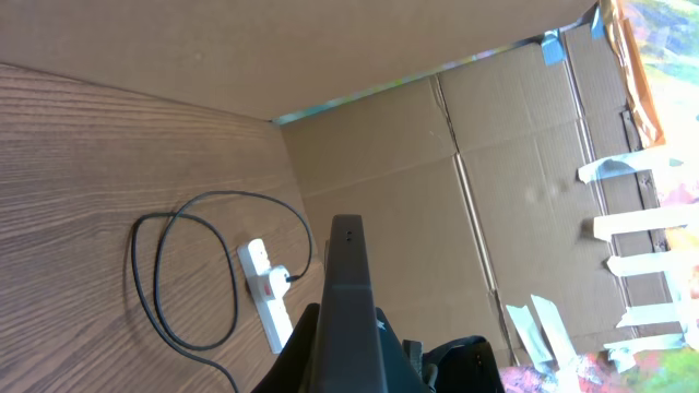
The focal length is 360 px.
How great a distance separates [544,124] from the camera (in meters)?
0.868

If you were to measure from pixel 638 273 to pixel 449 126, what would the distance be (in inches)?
23.41

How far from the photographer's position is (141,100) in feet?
1.602

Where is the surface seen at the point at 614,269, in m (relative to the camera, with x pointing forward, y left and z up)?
(0.881, -0.662, -0.180)

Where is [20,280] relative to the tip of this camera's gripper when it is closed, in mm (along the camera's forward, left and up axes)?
(196, 272, -35)

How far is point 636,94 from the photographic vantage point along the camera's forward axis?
2.700 feet

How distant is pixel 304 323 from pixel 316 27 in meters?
0.460

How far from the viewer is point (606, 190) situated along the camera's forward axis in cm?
86.2

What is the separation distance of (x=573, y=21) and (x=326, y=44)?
2.056ft

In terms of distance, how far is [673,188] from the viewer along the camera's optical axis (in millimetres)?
836

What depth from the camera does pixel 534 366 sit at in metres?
0.946

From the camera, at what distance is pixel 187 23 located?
1.195 ft

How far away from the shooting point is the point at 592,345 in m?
0.913

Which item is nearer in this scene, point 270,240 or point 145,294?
point 145,294

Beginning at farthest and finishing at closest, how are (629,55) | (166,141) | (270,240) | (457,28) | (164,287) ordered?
(629,55), (270,240), (457,28), (166,141), (164,287)

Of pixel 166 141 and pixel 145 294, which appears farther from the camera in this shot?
pixel 166 141

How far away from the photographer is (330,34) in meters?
0.497

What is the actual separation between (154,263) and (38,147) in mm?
171

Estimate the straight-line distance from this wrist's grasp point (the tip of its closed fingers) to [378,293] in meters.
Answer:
0.935

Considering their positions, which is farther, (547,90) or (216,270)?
(547,90)

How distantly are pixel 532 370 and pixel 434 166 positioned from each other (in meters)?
0.612

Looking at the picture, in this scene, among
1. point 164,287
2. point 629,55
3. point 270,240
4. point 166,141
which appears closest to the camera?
point 164,287

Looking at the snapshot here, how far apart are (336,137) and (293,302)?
44.7 cm

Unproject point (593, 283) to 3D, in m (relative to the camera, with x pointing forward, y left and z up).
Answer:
(0.894, -0.619, -0.219)

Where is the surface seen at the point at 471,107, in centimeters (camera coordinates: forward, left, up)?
(89.2, -30.5, 22.6)

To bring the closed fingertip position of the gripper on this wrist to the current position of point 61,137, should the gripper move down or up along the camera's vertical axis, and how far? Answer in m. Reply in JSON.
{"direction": "up", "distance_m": 0.096}

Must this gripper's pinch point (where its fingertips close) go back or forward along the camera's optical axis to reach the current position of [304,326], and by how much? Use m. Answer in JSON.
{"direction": "back", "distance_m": 0.017}
